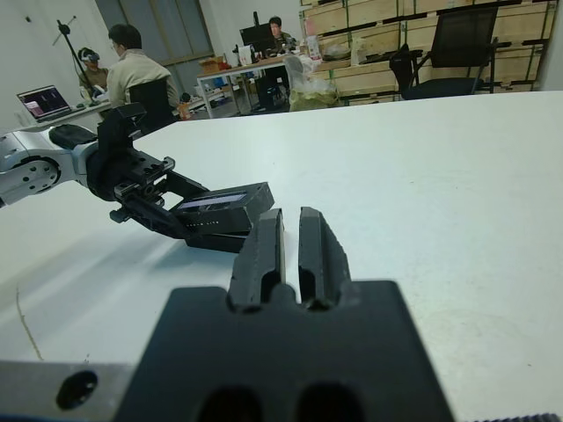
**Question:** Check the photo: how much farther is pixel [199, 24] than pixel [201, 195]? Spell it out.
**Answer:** four hundred twenty centimetres

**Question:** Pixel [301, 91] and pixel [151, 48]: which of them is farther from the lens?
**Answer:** pixel [151, 48]

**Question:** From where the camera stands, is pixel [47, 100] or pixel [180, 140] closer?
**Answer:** pixel [180, 140]

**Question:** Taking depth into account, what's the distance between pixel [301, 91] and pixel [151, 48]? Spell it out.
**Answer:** three hundred three centimetres

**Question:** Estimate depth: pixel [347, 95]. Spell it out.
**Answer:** two hundred sixty centimetres

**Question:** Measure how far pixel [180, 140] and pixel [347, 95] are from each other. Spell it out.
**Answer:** two hundred thirty-one centimetres

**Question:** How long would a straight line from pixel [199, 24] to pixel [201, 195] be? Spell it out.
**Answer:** five hundred sixty-five centimetres

